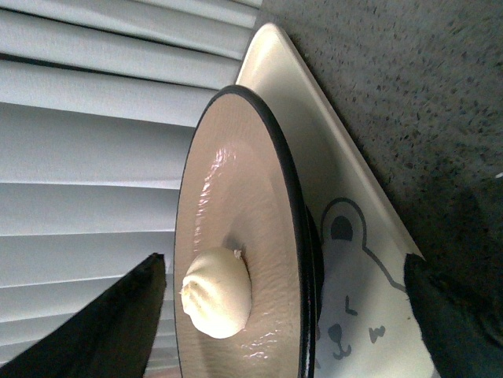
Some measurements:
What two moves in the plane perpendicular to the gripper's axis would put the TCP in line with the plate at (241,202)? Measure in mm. 15 to the left, 45 down
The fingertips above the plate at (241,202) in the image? no
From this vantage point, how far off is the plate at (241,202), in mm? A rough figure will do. 218
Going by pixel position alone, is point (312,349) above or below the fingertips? below
